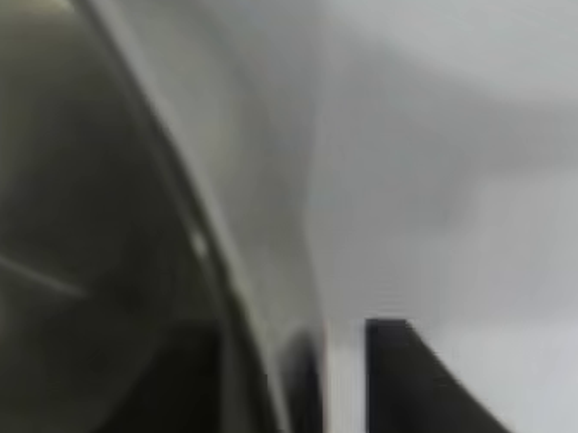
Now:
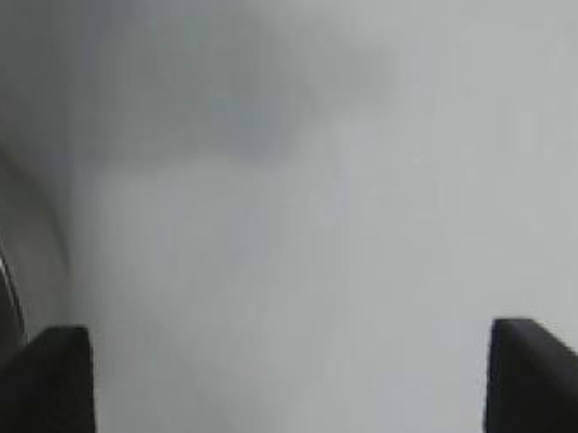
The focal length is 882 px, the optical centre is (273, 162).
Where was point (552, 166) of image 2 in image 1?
out of view
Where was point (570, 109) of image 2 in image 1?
out of view
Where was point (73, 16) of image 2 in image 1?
out of view
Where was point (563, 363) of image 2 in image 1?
on the gripper
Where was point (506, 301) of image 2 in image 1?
out of view
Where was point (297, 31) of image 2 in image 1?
out of view
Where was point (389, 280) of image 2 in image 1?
out of view
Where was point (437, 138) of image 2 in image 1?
out of view
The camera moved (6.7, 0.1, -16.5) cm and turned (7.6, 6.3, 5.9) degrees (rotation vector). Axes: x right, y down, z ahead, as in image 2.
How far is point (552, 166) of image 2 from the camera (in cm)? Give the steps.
Same point in image 1: out of view, so can't triangulate
Depth by eye ≈ 28.4 cm
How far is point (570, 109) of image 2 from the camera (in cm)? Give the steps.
Same point in image 1: out of view, so can't triangulate
Depth by eye ≈ 28.3 cm
